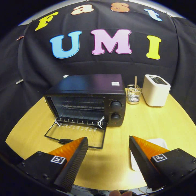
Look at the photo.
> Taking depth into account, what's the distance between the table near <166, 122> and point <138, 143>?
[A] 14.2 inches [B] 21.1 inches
[A]
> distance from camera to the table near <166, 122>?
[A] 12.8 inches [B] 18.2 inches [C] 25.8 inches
[A]
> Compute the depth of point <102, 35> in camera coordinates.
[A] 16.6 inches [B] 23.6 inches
[B]
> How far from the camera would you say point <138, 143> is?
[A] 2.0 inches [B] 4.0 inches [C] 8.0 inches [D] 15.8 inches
[B]
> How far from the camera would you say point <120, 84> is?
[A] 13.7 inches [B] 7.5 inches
[A]
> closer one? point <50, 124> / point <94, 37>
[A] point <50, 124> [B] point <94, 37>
[A]
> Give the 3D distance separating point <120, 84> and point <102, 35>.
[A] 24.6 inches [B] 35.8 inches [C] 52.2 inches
[A]
